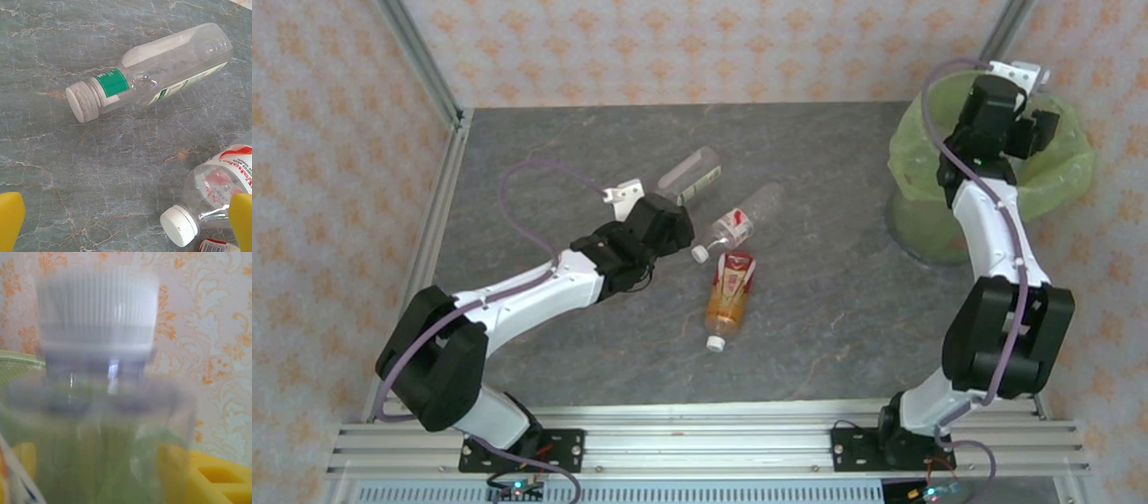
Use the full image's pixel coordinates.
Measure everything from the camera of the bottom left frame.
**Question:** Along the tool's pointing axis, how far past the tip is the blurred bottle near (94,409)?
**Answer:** About 7.8 centimetres, forward only.

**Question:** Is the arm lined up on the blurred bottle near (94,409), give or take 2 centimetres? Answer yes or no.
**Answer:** No.

